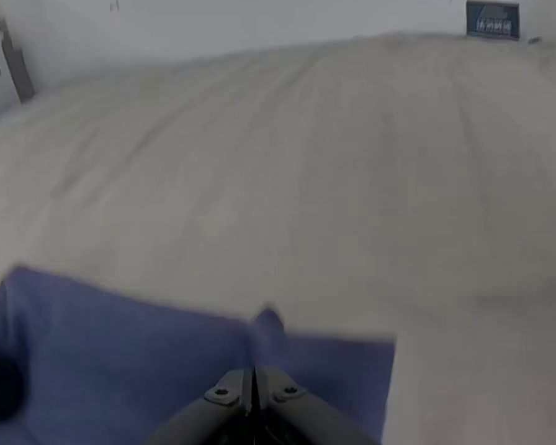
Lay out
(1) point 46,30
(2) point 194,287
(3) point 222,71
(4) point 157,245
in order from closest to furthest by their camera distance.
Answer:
(2) point 194,287 < (4) point 157,245 < (3) point 222,71 < (1) point 46,30

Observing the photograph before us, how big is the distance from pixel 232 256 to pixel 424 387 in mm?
145

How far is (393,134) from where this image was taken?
1.113ft

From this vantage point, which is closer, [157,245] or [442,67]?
[157,245]

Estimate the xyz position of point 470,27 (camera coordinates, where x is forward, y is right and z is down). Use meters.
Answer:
(0.863, 0.591, -0.582)

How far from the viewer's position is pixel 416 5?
34.37 inches

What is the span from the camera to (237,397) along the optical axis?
85mm

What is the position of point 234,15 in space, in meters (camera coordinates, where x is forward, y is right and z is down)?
(1.016, -0.136, -0.671)

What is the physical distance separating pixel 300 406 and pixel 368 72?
1.843 ft

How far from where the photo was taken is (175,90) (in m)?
0.64

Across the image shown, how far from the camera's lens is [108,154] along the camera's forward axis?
0.41 metres

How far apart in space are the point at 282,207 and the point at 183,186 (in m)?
0.11

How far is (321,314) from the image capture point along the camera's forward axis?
7.42 inches

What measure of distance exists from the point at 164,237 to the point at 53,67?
153.5 cm

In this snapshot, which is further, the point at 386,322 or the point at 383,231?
the point at 383,231

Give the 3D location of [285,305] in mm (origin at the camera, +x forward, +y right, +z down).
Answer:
(198, 4, 47)

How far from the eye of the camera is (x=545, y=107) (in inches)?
13.79

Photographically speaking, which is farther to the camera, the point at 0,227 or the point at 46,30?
the point at 46,30

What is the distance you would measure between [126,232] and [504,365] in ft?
0.91

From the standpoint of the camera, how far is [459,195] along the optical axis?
0.25 metres

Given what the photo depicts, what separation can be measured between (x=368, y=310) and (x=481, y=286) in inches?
2.74

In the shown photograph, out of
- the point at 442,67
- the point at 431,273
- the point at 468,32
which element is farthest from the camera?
the point at 468,32

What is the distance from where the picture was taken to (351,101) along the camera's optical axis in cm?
42.9
